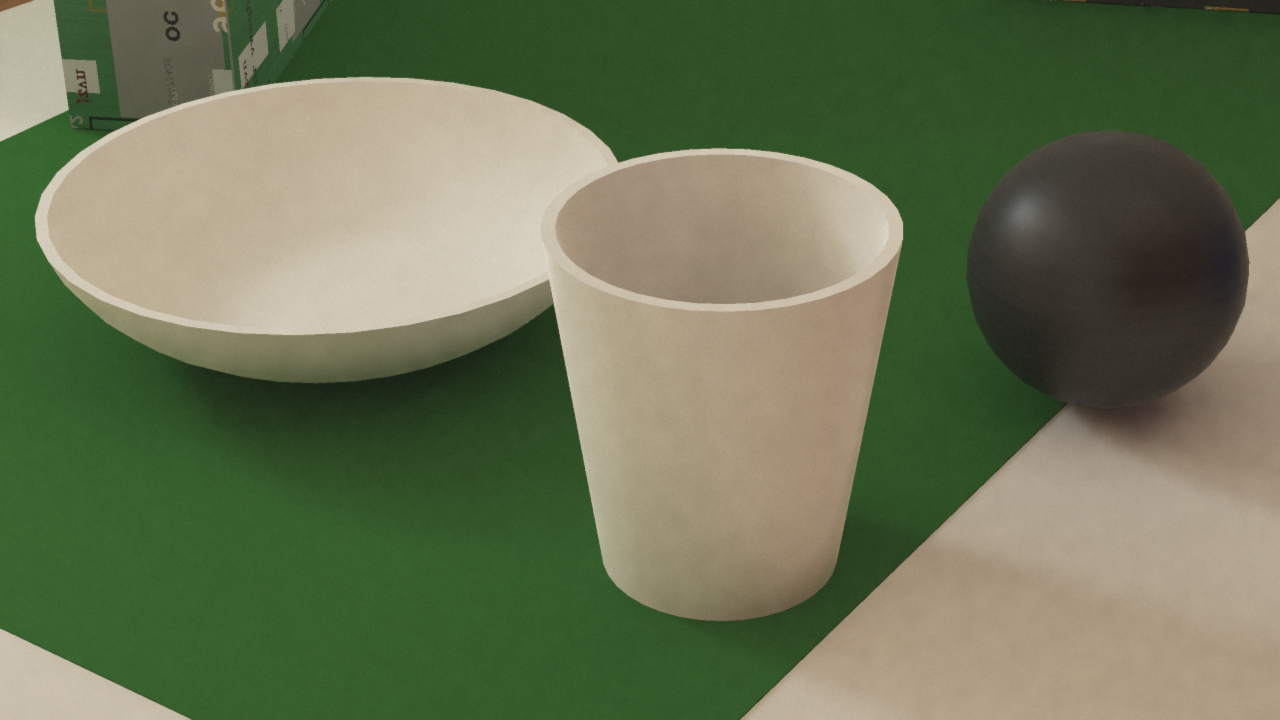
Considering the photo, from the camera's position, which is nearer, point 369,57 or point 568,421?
point 568,421

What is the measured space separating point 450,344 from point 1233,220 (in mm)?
186

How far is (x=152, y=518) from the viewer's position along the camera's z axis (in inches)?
21.76

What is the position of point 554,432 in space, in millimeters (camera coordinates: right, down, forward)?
(-21, 17, 583)

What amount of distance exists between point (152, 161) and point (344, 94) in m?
0.059

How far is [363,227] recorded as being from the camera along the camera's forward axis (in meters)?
0.671

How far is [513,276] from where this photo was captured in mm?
640

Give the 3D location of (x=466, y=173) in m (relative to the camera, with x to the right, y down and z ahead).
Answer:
(-0.048, -0.052, 0.674)

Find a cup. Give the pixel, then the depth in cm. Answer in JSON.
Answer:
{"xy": [721, 388], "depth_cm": 47.7}

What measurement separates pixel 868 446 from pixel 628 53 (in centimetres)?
25.1

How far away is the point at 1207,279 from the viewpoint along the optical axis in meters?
0.554

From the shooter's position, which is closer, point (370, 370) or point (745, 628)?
point (745, 628)

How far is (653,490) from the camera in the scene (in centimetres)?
49.8

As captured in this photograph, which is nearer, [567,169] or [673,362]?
[673,362]

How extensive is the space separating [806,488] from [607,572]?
0.183 feet

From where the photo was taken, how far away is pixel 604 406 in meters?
0.494

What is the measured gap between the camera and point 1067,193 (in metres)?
0.556

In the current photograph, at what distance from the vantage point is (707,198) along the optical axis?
0.531 m

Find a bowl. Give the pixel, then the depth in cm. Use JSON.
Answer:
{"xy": [318, 225], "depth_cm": 67.1}
